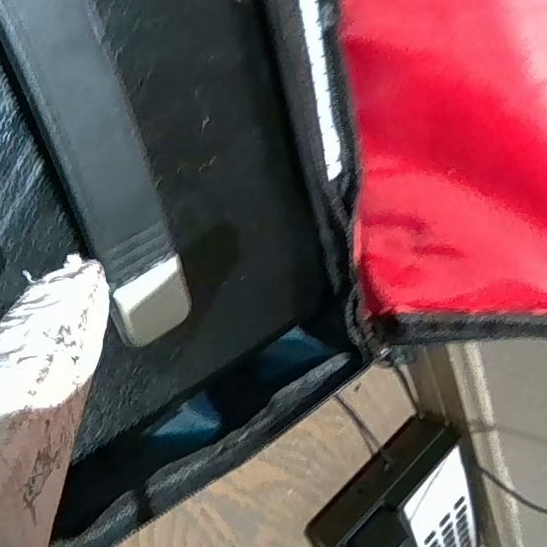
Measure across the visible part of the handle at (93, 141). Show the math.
Real span ≈ 2.6 cm
Edges: (55, 157), (136, 125)
Span in the image = √((136 - 55)² + (157 - 125)²) = 87 px
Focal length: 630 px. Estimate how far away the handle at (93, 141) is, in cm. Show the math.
Depth = focal length · real span / span in the image = 630 · 2.6 / 87 = 18.8 cm
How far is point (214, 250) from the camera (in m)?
0.243
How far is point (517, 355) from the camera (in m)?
0.485
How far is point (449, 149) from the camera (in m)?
0.244
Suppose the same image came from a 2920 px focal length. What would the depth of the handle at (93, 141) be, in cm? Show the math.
Depth = focal length · real span / span in the image = 2920 · 2.6 / 87 = 87.3 cm
